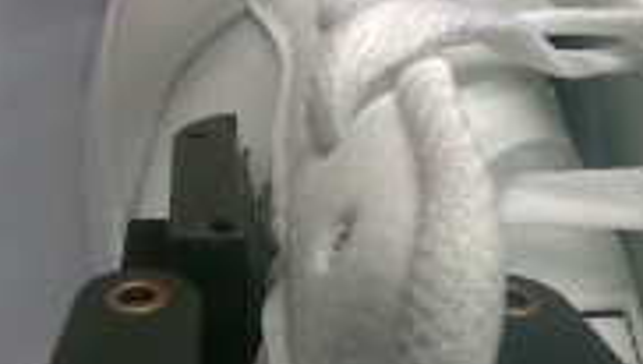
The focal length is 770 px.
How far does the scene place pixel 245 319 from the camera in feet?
0.277

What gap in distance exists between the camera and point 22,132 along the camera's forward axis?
175mm

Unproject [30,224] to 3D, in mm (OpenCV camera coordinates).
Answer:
(-65, 9, 163)

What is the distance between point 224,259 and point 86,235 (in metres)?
0.091

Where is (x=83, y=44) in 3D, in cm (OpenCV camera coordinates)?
(-6.2, -3.6, 19.4)

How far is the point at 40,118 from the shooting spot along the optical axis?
17.8 centimetres

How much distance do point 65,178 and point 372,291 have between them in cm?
11.5

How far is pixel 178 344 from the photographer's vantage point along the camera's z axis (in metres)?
0.068

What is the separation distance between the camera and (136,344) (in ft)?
0.222

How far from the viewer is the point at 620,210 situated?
0.098 metres

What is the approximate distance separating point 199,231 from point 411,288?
0.079 ft

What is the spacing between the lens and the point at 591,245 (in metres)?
0.105

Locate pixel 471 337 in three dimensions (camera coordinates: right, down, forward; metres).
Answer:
(0.013, 0.014, 0.071)

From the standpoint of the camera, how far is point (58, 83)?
0.607 feet

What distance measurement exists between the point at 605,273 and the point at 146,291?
6.1cm

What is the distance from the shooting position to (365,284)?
0.077m
